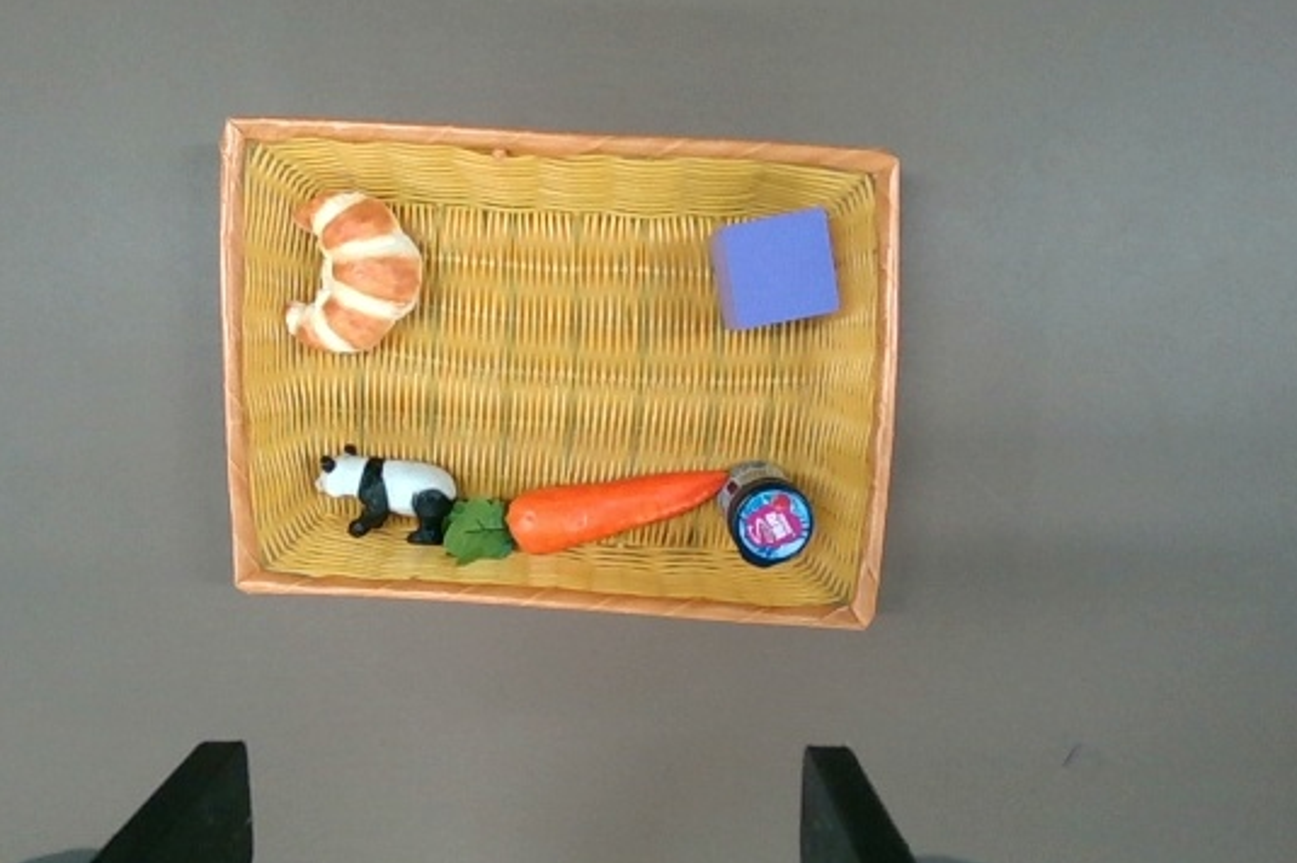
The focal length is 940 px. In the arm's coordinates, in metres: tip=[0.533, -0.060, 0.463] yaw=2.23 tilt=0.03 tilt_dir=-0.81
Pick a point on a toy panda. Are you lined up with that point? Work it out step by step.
Toy panda: pixel (418, 490)
Spot straight below the gripper: (588, 478)
Gap right in the image ~ -0.108 m
Gap up in the image ~ -0.004 m
Image right, in the arm's axes = (cos(yaw), sin(yaw)) = (cos(2.23), sin(2.23)) = (-0.612, 0.790)
Image up, in the arm's axes = (-sin(yaw), cos(yaw)) = (-0.790, -0.612)
Move = gap right * image right + gap up * image up = -0.108 * (-0.612, 0.790) + (-0.004) * (-0.790, -0.612) = (0.069, -0.083) m
Target = tip + move = (0.533, -0.060) + (0.069, -0.083) = (0.602, -0.143) m
Distance to move = sqrt(0.069**2 + (-0.083)**2) = 0.108 m
Lined up (within 0.02 m)? 0.108 >= 0.02, so no
